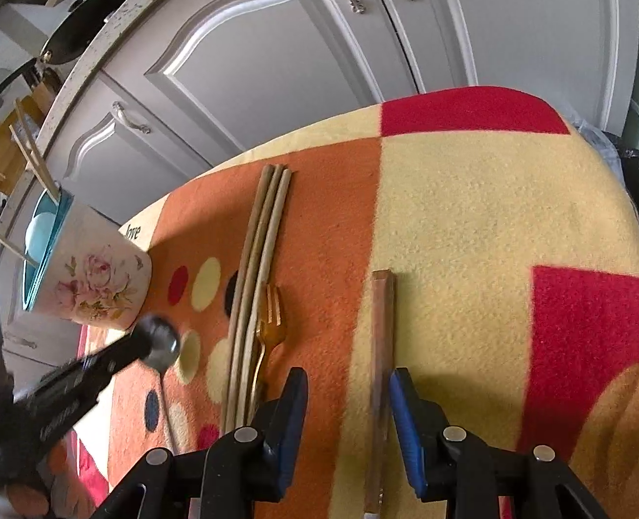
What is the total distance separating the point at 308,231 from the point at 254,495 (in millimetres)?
149

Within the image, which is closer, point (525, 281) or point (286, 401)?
point (286, 401)

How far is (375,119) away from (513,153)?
0.342ft

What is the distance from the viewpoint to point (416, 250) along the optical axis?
147 mm

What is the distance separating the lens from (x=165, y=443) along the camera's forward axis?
6.81 inches

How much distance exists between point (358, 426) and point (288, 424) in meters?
0.054

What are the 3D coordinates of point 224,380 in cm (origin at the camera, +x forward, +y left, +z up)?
(16.7, 5.9, -7.2)

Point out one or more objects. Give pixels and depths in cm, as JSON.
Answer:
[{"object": "wooden-handled fork", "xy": [383, 346], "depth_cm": 13.0}, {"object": "floral cup", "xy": [97, 280], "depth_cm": 21.2}, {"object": "golden fork", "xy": [268, 326], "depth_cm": 16.2}, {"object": "patterned cloth", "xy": [488, 223], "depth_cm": 13.4}]

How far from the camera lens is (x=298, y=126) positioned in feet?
1.702

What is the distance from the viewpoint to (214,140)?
548 millimetres

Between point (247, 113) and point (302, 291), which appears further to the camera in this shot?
point (247, 113)

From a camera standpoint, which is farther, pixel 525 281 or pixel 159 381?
pixel 159 381

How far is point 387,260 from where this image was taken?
0.499 ft

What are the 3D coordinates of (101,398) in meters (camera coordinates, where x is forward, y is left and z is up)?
(0.246, 0.251, -0.143)

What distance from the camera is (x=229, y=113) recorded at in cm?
48.9

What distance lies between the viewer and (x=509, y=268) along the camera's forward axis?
11.9cm

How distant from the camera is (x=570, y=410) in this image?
0.079 metres

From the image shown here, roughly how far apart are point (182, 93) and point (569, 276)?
579mm
